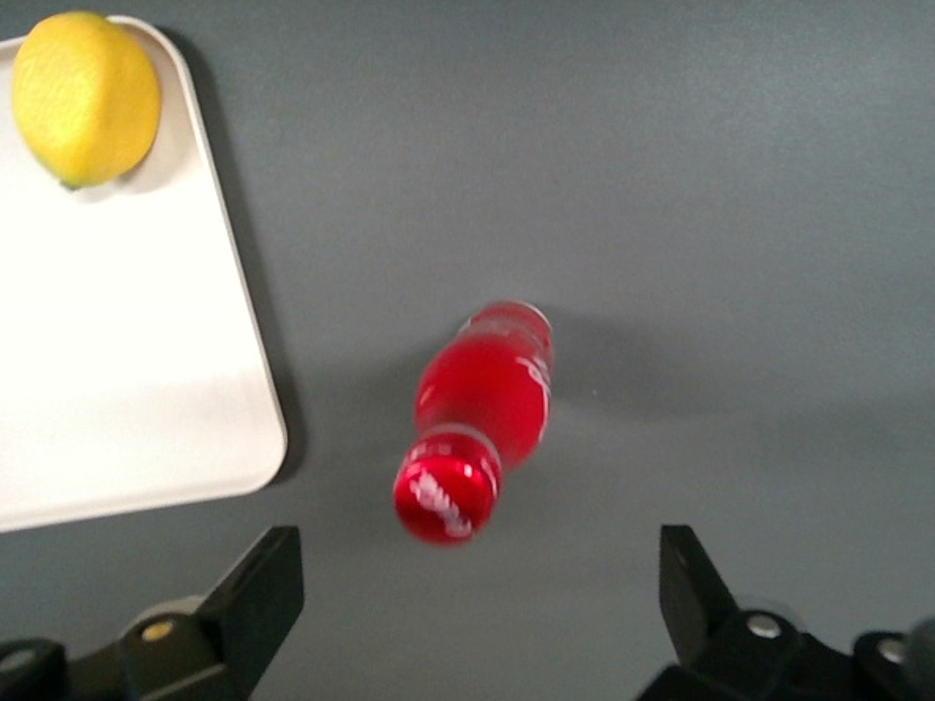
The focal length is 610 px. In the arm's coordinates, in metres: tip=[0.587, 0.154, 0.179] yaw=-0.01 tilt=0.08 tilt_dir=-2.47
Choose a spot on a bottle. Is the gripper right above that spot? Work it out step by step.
Bottle: at (482, 406)
Going straight down, the gripper lands at: (477, 524)
Offset right in the image ≈ -0.002 m
Offset up in the image ≈ 0.020 m
Image right, in the arm's axes = (cos(yaw), sin(yaw)) = (cos(-0.01), sin(-0.01)) = (1.000, -0.010)
Image up, in the arm's axes = (-sin(yaw), cos(yaw)) = (0.010, 1.000)
Move = offset right · image right + offset up · image up = -0.002 · (1.000, -0.010) + 0.020 · (0.010, 1.000) = (-0.002, 0.020) m
Target = tip + move = (0.587, 0.154) + (-0.002, 0.020) = (0.585, 0.174) m
Length of the move = √((-0.002)² + 0.020²) = 0.02010 m
Lined up (within 0.02 m)? 0.02010 ≥ 0.02, so no
